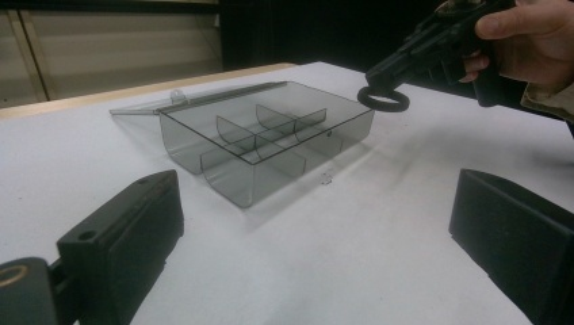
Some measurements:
Tell me which of point (184, 291) and the box @ (233, 183) sits nearer to the lens.
point (184, 291)
Camera-to-point (363, 113) range? (Unit: millimetres) A rough figure will do.
298 millimetres
Which is more close to camera, point (149, 26) or point (409, 134)?
point (409, 134)
Estimate how far from the lens point (184, 186) is. (Unit: millimetres) A rough figure will do.
240 millimetres
distance from camera to point (80, 79)? (Unit: millimetres) A rough figure will do.
1069 millimetres
From the box @ (233, 183), how far is point (409, 134)? (Unit: millimetres) A rough figure will do.
253 millimetres
